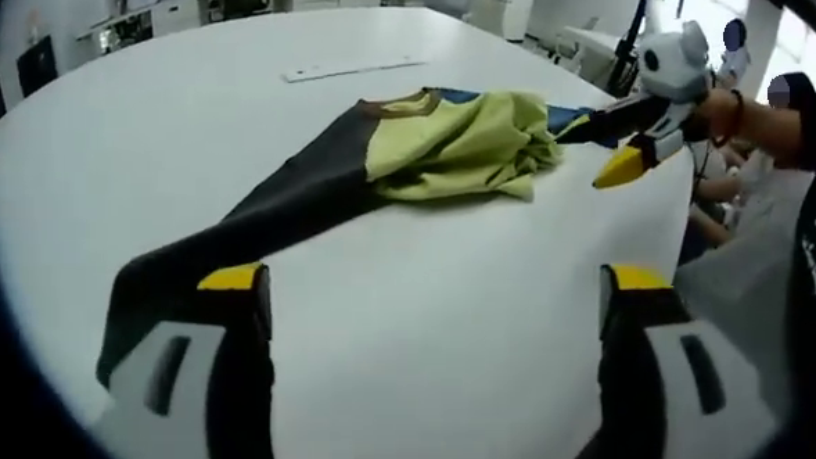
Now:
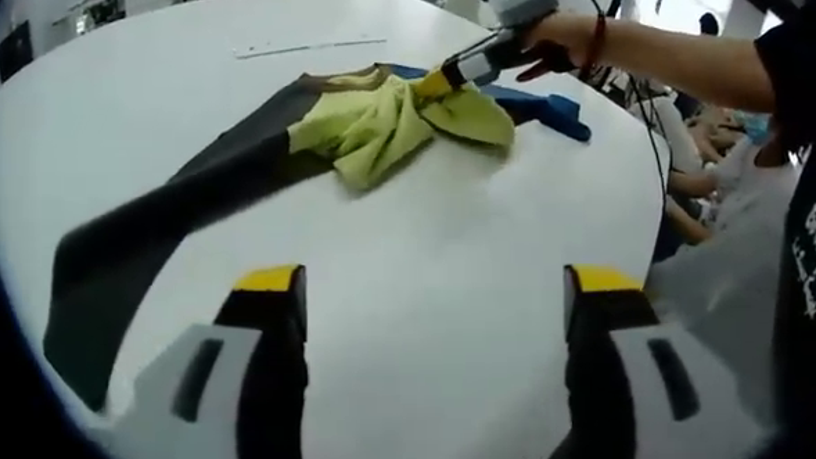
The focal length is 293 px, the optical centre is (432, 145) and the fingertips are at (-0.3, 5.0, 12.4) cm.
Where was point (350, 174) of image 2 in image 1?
[416, 198]
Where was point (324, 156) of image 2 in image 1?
[393, 181]
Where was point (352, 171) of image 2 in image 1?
[417, 195]
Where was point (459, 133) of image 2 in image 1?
[509, 155]
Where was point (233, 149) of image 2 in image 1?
[304, 175]
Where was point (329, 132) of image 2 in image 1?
[398, 159]
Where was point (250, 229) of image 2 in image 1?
[322, 257]
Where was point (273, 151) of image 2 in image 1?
[349, 179]
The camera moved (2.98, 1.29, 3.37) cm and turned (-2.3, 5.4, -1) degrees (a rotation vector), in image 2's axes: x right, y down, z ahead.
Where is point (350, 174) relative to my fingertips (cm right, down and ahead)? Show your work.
Match in image 1: (416, 198)
Lens distortion: too large to triangulate
Depth by eye ≈ 23.4 cm
Right of the camera ≈ -6.7 cm
Down from the camera ≈ 2.4 cm
Offset = (right, down, depth) - fingertips = (-6.7, 2.4, 23.4) - (-0.3, 5.0, 12.4) = (-6.4, -2.6, 11.0) cm
Between the fingers? no
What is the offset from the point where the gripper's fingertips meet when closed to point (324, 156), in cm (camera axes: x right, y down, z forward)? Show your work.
Match in image 1: (393, 181)
Lens distortion: too large to triangulate
Depth by eye ≈ 25.2 cm
Right of the camera ≈ -9.7 cm
Down from the camera ≈ 1.0 cm
Offset = (right, down, depth) - fingertips = (-9.7, 1.0, 25.2) - (-0.3, 5.0, 12.4) = (-9.4, -4.0, 12.8) cm
Between the fingers? no
